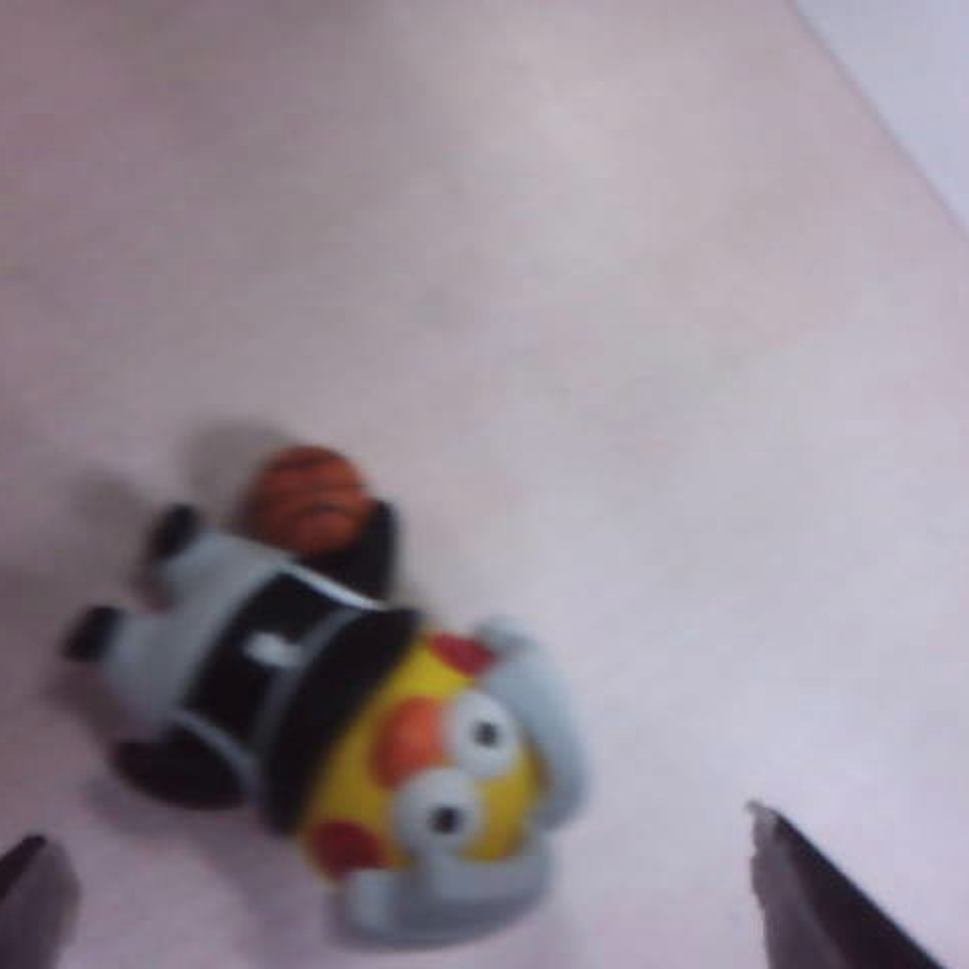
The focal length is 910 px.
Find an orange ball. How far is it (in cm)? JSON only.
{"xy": [309, 503], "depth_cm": 11.3}
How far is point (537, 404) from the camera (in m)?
0.13
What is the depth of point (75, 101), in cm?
11.7
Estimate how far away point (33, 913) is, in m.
0.09
